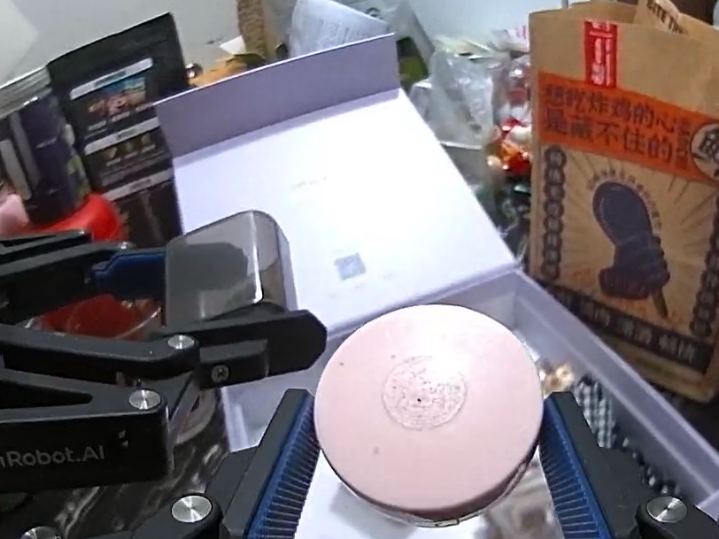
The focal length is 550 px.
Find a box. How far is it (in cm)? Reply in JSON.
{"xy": [296, 139], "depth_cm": 45.5}
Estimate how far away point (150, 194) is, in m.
0.451
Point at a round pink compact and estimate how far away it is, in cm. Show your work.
Pixel: (429, 403)
Edges: (320, 377), (536, 441)
Span in the image = sqrt((536 - 320)^2 + (441 - 377)^2) = 225 px
Actual span ≈ 4.9 cm
Distance = focal length * actual span / span in the image = 550 * 4.9 / 225 = 12.0 cm
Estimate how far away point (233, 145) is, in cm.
45.0
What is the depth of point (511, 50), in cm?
84.0
